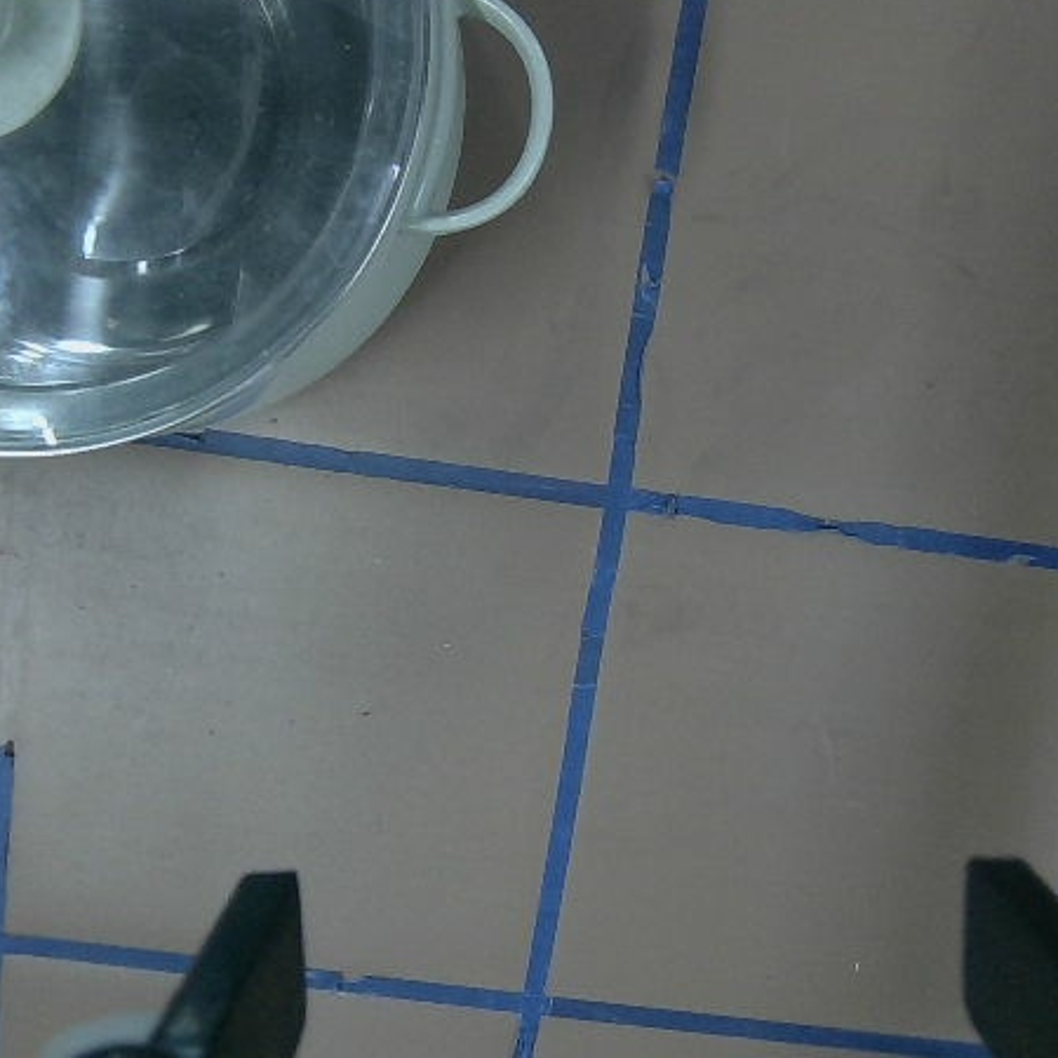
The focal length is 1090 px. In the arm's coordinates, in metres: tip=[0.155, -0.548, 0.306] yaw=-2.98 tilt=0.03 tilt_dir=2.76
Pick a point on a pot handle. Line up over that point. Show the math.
Pot handle: pixel (476, 1)
Spot straight below the gripper: (559, 554)
Offset right in the image ≈ -0.026 m
Offset up in the image ≈ 0.184 m
Image right, in the arm's axes = (cos(yaw), sin(yaw)) = (cos(-2.98), sin(-2.98)) = (-0.987, -0.161)
Image up, in the arm's axes = (-sin(yaw), cos(yaw)) = (0.161, -0.987)
Move = offset right · image right + offset up · image up = -0.026 · (-0.987, -0.161) + 0.184 · (0.161, -0.987) = (0.055, -0.177) m
Target = tip + move = (0.155, -0.548) + (0.055, -0.177) = (0.210, -0.725) m
Length of the move = √(0.055² + (-0.177)²) = 0.185 m
Lined up already (within 0.02 m)? 0.185 ≥ 0.02, so no
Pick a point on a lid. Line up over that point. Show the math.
Lid: pixel (74, 280)
Spot straight below the gripper: (559, 554)
Offset right in the image ≈ -0.164 m
Offset up in the image ≈ 0.109 m
Image right, in the arm's axes = (cos(yaw), sin(yaw)) = (cos(-2.98), sin(-2.98)) = (-0.987, -0.161)
Image up, in the arm's axes = (-sin(yaw), cos(yaw)) = (0.161, -0.987)
Move = offset right · image right + offset up · image up = -0.164 · (-0.987, -0.161) + 0.109 · (0.161, -0.987) = (0.179, -0.081) m
Target = tip + move = (0.155, -0.548) + (0.179, -0.081) = (0.334, -0.629) m
Length of the move = √(0.179² + (-0.081)²) = 0.196 m
Lined up already (within 0.02 m)? 0.196 ≥ 0.02, so no
